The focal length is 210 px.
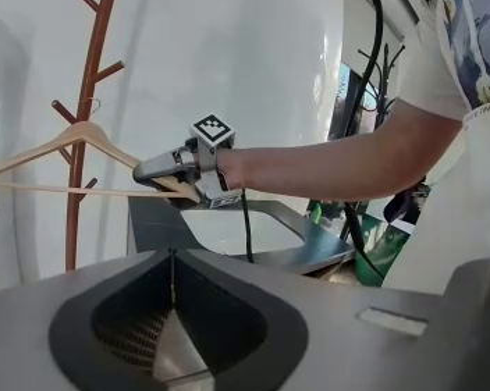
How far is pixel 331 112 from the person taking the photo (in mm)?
1219

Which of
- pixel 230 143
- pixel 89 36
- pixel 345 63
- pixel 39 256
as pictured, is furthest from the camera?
pixel 345 63

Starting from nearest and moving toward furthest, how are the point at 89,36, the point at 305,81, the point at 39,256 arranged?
1. the point at 89,36
2. the point at 39,256
3. the point at 305,81

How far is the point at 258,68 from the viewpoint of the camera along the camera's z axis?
84.5 cm

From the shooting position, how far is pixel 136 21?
50.4cm

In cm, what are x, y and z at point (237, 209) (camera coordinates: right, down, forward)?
(-3.2, 6.1, 95.3)

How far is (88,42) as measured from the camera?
0.443 meters

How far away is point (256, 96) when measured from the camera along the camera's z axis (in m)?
0.891

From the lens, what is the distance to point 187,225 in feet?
2.223

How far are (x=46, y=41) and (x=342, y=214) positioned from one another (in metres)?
2.464

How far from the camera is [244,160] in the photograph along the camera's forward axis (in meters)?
0.364

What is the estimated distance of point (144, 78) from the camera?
0.604 metres

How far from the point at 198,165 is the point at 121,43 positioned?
59.3 centimetres

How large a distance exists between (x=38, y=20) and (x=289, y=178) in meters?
0.897

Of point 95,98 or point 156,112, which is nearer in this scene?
point 95,98

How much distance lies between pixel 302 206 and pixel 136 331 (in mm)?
1342

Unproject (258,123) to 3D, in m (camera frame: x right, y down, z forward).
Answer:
(0.070, -0.325, 0.946)

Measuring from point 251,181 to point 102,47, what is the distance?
0.438 meters

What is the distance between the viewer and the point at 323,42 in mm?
1016

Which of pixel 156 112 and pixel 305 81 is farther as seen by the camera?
pixel 305 81

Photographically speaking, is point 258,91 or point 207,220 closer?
point 207,220

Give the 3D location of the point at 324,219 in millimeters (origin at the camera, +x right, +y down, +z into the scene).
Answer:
(712, 218, 1970)

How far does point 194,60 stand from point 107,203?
2.187ft
